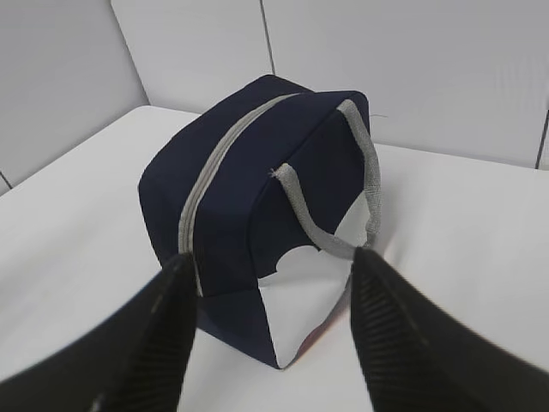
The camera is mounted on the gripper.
(1) Estimate the distance from the fingertips to the tall navy-blue fabric lunch bag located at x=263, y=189.
Options: 5.4 in | 11.2 in | 7.8 in | 3.7 in
Solution: 7.8 in
(2) Is the fingertip distance to the grey strap located at x=330, y=244 shorter than 7 in?
Options: Yes | No
Solution: No
